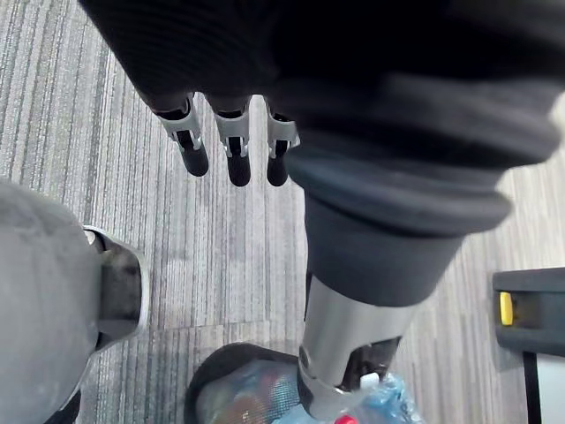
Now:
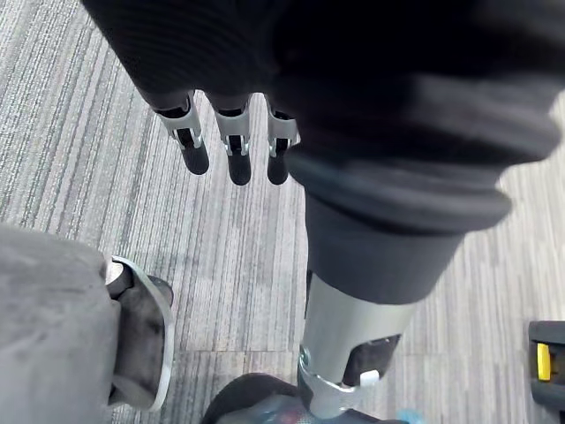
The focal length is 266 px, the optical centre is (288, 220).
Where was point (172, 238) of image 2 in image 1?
[138, 221]
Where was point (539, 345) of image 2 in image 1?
[502, 294]
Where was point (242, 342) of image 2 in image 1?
[219, 316]
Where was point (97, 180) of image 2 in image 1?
[50, 167]
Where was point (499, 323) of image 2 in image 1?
[464, 278]
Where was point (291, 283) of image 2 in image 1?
[265, 256]
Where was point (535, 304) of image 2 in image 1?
[498, 256]
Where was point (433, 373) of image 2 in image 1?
hidden
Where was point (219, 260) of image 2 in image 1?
[189, 239]
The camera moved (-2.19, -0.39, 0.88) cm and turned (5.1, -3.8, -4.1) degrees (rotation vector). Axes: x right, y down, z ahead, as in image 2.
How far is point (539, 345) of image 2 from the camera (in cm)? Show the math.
Same point in image 1: (502, 294)
Lens distortion: small
With the camera's turn undone = (502, 294) rotated by (-5.1, 3.8, 4.1) degrees = (533, 343)
Shift in x = 533 - 539 = -6 px, too small to triangulate
Depth ≈ 97.0 cm
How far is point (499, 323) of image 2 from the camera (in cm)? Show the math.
Same point in image 1: (464, 278)
Lens distortion: small
With the camera's turn undone = (464, 278) rotated by (-5.1, 3.8, 4.1) degrees = (490, 321)
Shift in x = 490 - 499 = -9 px, too small to triangulate
Depth ≈ 83.3 cm
